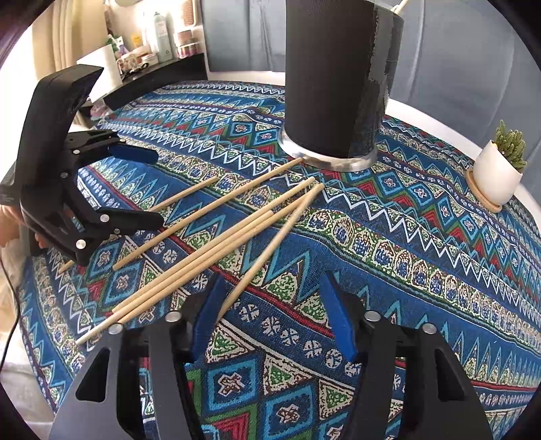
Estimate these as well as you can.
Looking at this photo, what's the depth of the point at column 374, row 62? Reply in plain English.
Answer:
The point at column 374, row 62 appears at a camera distance of 10.7 cm.
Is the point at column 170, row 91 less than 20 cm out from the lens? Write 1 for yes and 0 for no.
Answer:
0
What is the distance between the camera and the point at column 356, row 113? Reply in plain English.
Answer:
The distance from the camera to the point at column 356, row 113 is 14.5 cm.
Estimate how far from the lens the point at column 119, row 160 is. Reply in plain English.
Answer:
Measured from the camera, the point at column 119, row 160 is 22.3 cm away.
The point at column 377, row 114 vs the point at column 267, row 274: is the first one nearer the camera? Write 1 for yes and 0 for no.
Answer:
0
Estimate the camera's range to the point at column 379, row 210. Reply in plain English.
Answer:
The point at column 379, row 210 appears at a camera distance of 15.8 cm.
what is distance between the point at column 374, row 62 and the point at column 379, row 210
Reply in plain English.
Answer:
Measured point to point, the point at column 374, row 62 and the point at column 379, row 210 are 12.3 cm apart.
